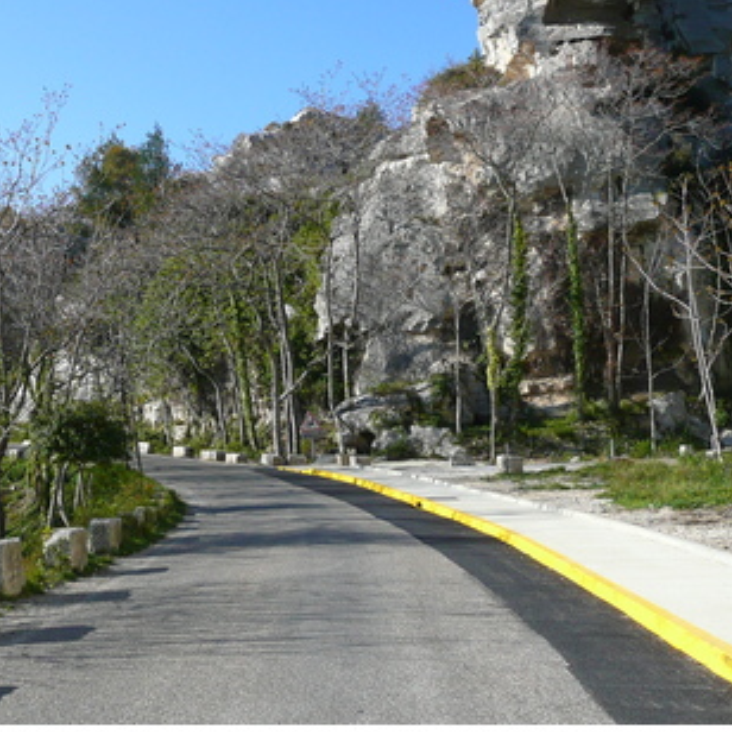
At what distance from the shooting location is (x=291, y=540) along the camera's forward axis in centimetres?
1601

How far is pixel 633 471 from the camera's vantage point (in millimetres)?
23141

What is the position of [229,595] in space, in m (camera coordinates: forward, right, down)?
(11.19, -1.24, 2.06)

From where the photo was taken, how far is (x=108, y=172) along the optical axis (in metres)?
54.2

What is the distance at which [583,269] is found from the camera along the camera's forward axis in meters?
38.2

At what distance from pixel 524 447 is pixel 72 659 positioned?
27451 millimetres

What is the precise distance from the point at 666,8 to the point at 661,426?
16.1m

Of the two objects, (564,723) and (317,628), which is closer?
(564,723)

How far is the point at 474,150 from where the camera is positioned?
36810 mm

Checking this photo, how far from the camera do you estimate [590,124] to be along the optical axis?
3725 cm

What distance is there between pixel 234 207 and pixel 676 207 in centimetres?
1380

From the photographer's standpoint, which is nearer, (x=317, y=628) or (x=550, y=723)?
(x=550, y=723)

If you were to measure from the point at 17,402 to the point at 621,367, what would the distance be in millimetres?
23701

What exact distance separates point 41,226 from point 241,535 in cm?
534

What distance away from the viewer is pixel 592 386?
1493 inches

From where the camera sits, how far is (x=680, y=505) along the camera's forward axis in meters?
17.2

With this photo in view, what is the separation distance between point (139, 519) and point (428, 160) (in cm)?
2463

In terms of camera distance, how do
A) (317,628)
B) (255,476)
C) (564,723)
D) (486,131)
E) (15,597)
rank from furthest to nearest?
(486,131) → (255,476) → (15,597) → (317,628) → (564,723)

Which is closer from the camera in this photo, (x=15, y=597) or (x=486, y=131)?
(x=15, y=597)

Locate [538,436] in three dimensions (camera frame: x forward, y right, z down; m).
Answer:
(35.40, 4.84, 1.95)

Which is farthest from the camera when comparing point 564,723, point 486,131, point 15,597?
point 486,131

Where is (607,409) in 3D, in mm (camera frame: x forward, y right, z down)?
(35994, 6885, 1220)

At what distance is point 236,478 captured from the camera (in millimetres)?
30181
